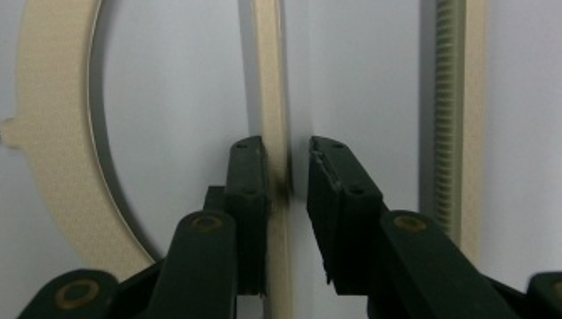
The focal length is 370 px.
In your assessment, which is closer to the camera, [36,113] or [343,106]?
[36,113]

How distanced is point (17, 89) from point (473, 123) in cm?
12.6

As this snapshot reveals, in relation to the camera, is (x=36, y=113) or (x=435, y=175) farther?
(x=435, y=175)

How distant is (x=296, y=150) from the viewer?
0.097m

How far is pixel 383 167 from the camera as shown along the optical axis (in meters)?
0.111

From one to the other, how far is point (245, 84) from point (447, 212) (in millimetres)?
69

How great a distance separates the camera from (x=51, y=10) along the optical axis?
0.269ft

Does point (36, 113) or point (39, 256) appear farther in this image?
point (39, 256)

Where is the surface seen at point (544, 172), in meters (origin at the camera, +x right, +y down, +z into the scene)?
(0.080, 0.004, 0.117)

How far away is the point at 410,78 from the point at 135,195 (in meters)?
0.087

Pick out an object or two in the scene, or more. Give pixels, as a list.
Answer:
- hanger (57, 111)

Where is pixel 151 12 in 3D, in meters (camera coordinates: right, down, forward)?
(-0.035, -0.040, 0.095)

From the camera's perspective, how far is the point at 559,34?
109mm

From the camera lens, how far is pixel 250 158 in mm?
81

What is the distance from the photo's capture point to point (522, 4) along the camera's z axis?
0.347 feet

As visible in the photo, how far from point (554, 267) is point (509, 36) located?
0.246 ft

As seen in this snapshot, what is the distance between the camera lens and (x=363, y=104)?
0.107m

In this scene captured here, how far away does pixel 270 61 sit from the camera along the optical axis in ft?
0.330
